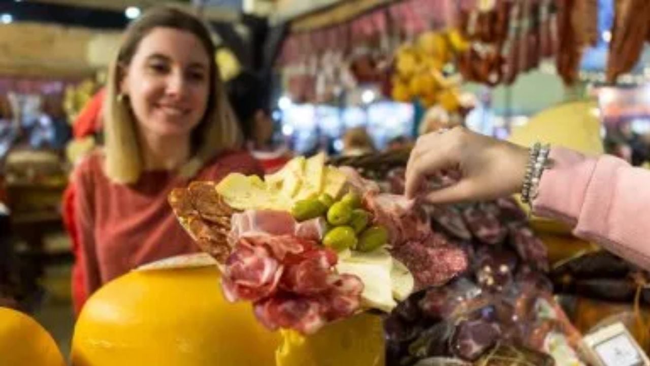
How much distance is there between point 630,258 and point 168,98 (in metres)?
0.75

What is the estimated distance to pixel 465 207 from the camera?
1031 mm

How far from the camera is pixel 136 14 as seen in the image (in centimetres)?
398

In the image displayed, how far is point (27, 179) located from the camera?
544 centimetres

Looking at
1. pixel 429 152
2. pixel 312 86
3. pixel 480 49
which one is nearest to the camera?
pixel 429 152

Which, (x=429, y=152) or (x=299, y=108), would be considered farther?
(x=299, y=108)

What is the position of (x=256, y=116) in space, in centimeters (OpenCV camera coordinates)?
(-53, -51, 524)

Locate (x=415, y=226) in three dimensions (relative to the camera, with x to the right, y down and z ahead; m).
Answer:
(0.09, 0.04, 0.70)

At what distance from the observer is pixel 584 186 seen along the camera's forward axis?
67 centimetres

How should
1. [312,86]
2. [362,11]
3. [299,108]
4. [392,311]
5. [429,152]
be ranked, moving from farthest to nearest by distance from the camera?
[299,108] > [312,86] > [362,11] > [392,311] > [429,152]

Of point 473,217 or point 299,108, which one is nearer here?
point 473,217

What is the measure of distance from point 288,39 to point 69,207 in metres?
4.04

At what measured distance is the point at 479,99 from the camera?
593cm

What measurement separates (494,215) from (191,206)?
21.9 inches

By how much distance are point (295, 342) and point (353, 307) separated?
0.31ft

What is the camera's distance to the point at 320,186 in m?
0.66

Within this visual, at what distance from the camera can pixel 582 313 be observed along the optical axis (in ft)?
3.35

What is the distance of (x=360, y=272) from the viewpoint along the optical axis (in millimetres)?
587

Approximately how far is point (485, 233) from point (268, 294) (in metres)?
0.55

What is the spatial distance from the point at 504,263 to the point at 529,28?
2.01 m

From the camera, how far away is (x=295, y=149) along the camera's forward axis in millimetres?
7055

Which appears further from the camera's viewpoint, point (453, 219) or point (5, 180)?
point (5, 180)

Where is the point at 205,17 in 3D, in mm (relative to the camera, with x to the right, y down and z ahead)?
(-842, -1169, 4770)
